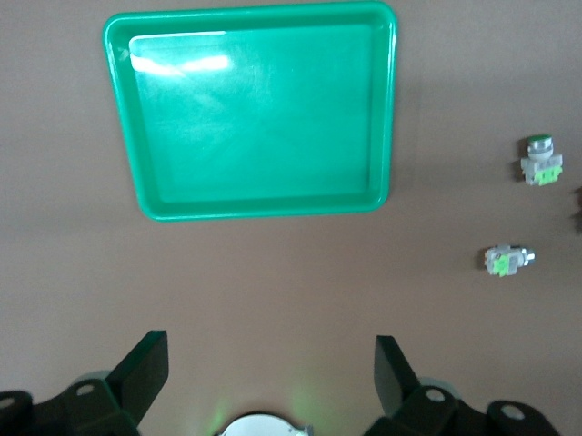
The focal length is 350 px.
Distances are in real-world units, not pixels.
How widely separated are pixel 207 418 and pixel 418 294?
45.8 cm

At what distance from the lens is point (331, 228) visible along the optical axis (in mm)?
521

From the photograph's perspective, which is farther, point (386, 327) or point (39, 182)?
point (386, 327)

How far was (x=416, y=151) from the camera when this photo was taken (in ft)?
1.574

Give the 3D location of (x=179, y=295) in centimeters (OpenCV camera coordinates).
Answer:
(-18.1, 11.7, 55.8)

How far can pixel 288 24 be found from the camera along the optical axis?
0.410m

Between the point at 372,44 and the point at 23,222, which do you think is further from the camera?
the point at 23,222

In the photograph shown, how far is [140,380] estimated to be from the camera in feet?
0.410

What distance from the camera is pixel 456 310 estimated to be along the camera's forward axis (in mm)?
585

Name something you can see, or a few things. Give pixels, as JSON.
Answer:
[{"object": "green tray", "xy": [263, 12]}]

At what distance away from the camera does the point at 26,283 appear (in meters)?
0.542

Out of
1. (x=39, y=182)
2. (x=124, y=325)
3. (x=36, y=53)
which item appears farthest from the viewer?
(x=124, y=325)

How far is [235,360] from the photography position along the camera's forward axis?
2.010 ft

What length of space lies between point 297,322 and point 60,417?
50.4 centimetres

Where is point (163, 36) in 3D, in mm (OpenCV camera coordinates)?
(-156, -221, 416)

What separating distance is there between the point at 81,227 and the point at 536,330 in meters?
0.760

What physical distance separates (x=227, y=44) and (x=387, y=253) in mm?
365

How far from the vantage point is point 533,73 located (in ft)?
1.460
